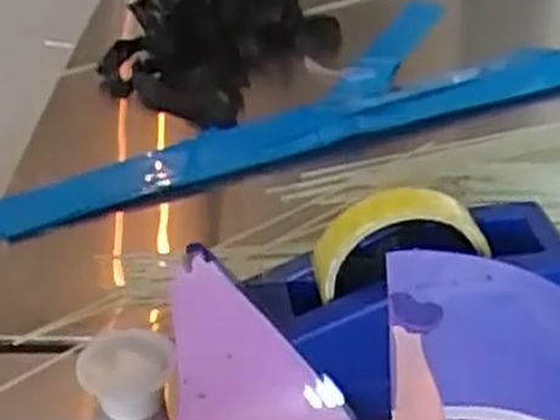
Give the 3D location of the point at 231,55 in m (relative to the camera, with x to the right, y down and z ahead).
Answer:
(-0.048, -0.154, 0.918)

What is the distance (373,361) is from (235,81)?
0.404 m

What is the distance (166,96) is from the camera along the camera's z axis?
0.826 meters

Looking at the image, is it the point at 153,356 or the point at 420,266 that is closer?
the point at 420,266

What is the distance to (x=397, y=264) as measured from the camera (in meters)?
0.444

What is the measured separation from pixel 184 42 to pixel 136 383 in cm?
50.2

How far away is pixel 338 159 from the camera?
723 mm

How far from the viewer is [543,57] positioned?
0.871 meters

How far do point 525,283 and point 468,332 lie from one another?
1.44 inches

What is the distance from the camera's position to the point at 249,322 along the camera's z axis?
17.80 inches

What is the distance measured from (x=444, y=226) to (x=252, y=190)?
0.264 meters

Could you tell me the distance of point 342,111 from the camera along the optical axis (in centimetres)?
80.1

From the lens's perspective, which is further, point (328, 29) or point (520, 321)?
point (328, 29)

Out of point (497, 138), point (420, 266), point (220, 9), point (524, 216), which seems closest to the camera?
point (420, 266)

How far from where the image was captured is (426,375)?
0.478 meters

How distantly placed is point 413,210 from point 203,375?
131 millimetres

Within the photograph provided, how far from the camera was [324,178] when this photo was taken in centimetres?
70.8

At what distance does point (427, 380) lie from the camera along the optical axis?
18.85 inches

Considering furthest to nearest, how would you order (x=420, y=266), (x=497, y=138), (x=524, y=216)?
(x=497, y=138)
(x=524, y=216)
(x=420, y=266)

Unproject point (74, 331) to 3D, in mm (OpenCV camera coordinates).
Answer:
(-129, 76, 580)

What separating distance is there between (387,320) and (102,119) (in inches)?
21.52

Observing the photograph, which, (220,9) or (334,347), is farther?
(220,9)

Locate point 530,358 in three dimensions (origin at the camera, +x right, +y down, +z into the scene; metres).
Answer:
(0.124, 0.074, 0.473)
